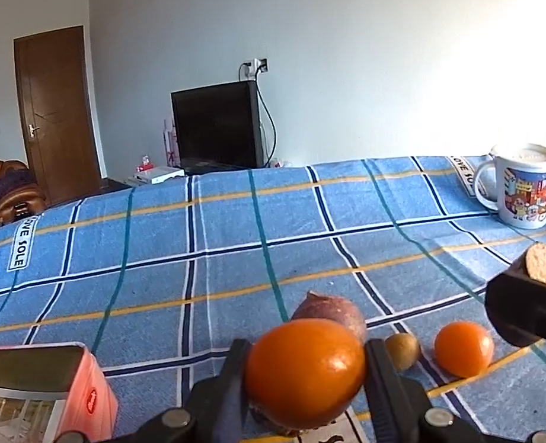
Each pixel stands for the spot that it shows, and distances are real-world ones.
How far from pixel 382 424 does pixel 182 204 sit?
38.0 centimetres

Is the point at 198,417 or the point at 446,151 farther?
the point at 446,151

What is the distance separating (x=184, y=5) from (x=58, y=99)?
8.009 ft

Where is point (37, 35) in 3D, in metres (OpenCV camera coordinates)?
(-2.743, -2.197, 3.109)

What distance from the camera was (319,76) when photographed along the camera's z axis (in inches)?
58.51

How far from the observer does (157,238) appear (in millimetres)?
394

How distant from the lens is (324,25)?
1373 millimetres

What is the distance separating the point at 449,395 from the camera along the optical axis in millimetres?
177

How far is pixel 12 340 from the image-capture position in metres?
0.258

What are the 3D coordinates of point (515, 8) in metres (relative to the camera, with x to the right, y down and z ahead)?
(0.734, -0.708, 0.810)

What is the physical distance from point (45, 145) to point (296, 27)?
344.3 cm

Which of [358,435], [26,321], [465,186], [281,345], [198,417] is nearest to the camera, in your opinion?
[198,417]

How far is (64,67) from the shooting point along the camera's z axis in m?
3.493

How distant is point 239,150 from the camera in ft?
5.761

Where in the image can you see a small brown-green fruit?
[404,349]

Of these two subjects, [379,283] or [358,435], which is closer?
[358,435]

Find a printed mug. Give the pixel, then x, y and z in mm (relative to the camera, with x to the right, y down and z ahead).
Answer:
(522, 186), at (299, -51, 363)

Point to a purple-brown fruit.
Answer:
[335, 312]

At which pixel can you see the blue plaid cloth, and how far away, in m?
(258,244), 0.388 m

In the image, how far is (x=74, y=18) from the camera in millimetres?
3369

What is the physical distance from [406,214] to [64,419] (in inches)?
15.99
